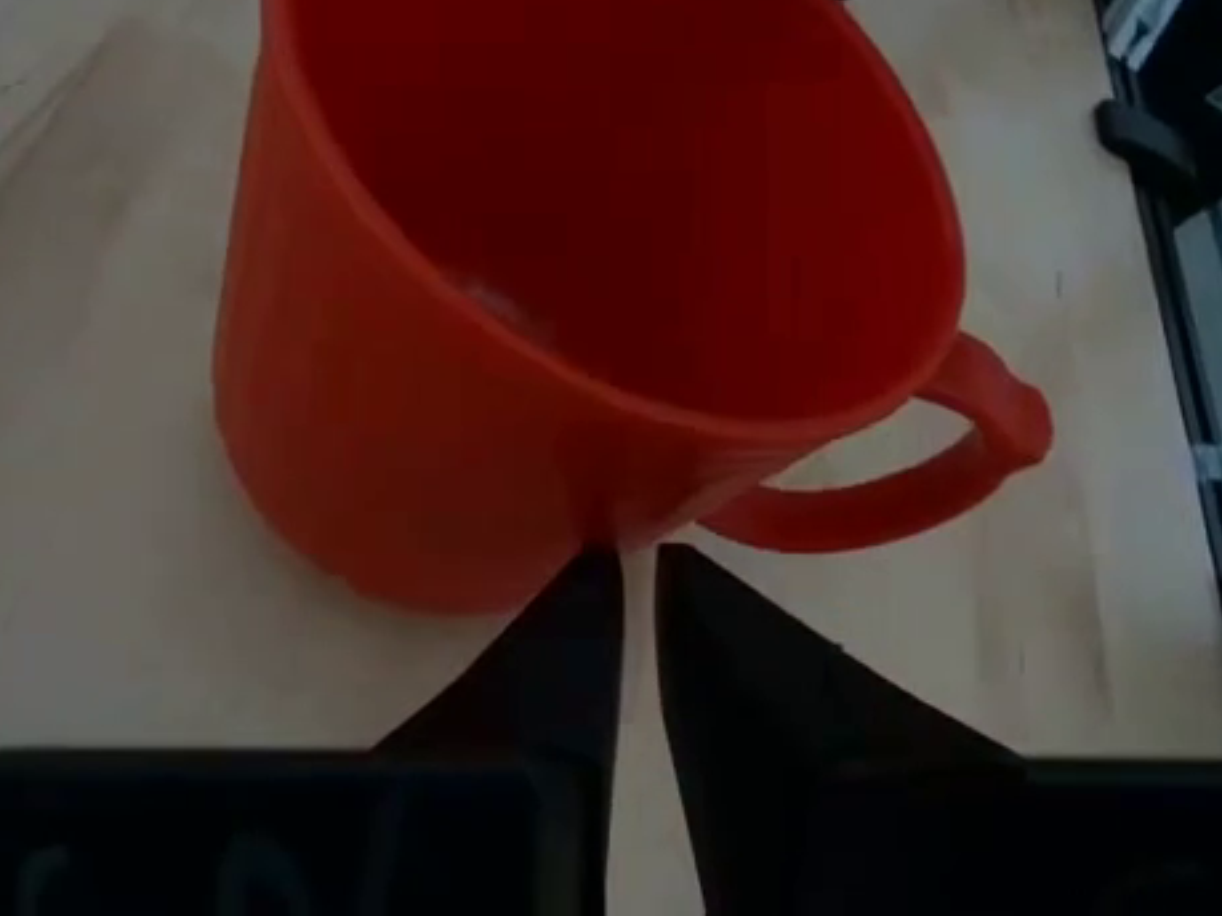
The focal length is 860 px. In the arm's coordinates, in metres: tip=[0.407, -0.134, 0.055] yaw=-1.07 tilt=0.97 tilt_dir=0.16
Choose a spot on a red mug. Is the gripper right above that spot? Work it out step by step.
Red mug: pixel (595, 267)
Spot straight below the gripper: (653, 595)
Gap right in the image ≈ 0.001 m
Gap up in the image ≈ 0.069 m
Image right, in the arm's axes = (cos(yaw), sin(yaw)) = (cos(-1.07), sin(-1.07)) = (0.480, -0.877)
Image up, in the arm's axes = (-sin(yaw), cos(yaw)) = (0.877, 0.480)
Move = gap right × image right + gap up × image up = 0.001 × (0.480, -0.877) + 0.069 × (0.877, 0.480) = (0.061, 0.032) m
New position = tip + move = (0.407, -0.134) + (0.061, 0.032) = (0.468, -0.102) m
Distance to move = √(0.061² + 0.032²) = 0.069 m
Lined up (within 0.02 m)? 0.069 ≥ 0.02, so no
